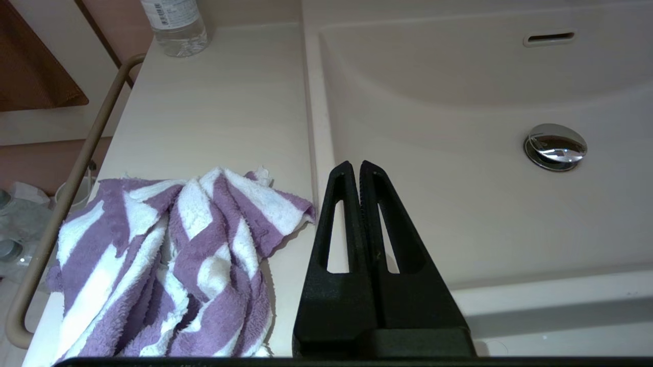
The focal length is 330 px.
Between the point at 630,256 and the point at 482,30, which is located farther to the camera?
the point at 482,30

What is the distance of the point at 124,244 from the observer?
0.807ft

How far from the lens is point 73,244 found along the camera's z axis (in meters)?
0.25

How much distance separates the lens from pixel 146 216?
249 mm

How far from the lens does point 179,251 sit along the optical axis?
23.5cm

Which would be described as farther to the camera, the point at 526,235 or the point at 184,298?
the point at 526,235

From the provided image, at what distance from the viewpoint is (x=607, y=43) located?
41.8 cm

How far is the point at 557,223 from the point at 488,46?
23.1 cm

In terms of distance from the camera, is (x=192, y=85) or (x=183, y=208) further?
(x=192, y=85)

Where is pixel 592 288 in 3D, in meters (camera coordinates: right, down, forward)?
(0.155, 0.058, 0.192)

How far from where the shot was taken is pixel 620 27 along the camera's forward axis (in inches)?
16.04

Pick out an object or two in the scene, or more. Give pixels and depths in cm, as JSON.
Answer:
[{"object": "counter", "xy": [219, 101], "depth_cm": 39.9}, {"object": "sink basin", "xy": [459, 204], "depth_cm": 35.7}, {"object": "purple-and-white striped towel", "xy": [168, 259], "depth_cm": 24.7}]

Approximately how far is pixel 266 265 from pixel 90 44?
46.2 cm

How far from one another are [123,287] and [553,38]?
0.53 metres

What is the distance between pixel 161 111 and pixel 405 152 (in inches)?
11.55

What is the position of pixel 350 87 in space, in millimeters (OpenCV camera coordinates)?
(31, -130, 427)

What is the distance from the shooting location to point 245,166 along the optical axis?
0.34 meters

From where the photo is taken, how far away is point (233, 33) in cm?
49.0
